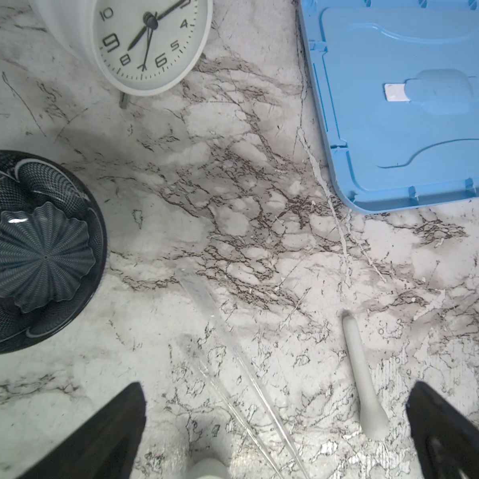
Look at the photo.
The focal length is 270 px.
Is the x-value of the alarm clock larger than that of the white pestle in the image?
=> no
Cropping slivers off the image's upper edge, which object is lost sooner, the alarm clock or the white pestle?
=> the alarm clock
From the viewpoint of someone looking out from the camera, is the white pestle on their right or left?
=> right
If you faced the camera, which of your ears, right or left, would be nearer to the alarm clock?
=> right
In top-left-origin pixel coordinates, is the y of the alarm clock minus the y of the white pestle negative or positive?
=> negative
